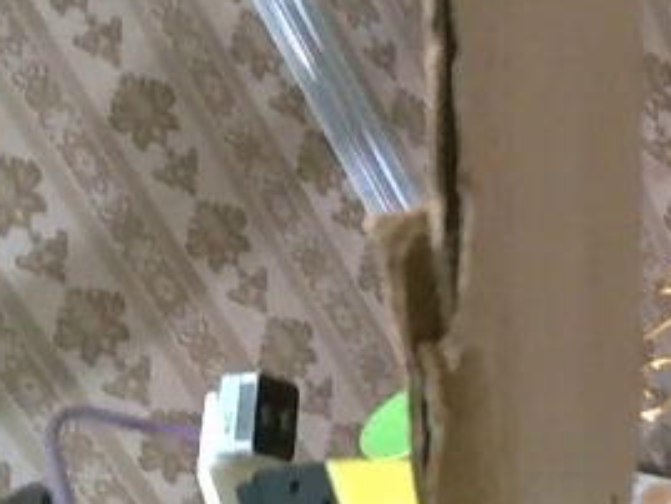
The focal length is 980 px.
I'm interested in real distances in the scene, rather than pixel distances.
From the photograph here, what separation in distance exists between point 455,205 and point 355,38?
0.92m

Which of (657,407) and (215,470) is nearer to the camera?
(215,470)

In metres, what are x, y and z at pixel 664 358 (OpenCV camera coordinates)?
(0.312, 0.102, 0.898)

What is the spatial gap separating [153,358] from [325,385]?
187 millimetres

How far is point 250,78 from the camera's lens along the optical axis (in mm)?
973

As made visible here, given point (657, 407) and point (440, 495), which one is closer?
point (440, 495)

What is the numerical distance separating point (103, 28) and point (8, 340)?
280mm

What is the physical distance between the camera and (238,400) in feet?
1.59

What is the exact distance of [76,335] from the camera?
88.7 centimetres

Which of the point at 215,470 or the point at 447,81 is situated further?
the point at 215,470

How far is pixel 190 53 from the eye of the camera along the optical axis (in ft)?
3.08

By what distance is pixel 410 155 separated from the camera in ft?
3.29

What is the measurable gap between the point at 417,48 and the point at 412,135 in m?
0.11

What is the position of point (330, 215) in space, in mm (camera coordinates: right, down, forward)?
(-3, -38, 1022)

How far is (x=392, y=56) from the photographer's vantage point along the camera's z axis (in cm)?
93.1

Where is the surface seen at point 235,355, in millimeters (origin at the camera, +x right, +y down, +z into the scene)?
(-92, 98, 969)

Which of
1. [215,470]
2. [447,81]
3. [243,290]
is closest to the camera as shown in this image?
[447,81]

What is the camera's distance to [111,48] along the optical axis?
2.942 ft

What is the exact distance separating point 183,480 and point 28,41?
41.3 cm

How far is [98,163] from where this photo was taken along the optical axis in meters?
0.89

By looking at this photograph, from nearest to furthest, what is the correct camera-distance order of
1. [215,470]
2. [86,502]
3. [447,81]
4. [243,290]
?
[447,81], [215,470], [86,502], [243,290]

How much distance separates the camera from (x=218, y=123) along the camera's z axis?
95.6 centimetres
